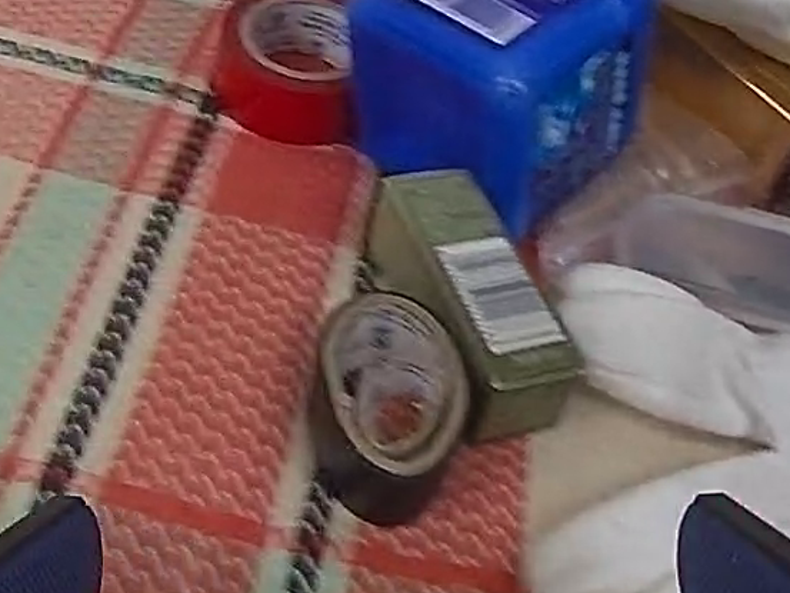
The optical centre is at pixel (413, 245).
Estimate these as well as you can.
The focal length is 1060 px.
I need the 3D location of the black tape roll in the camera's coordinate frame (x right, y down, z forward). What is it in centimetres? [0.0, 2.8, 20.4]
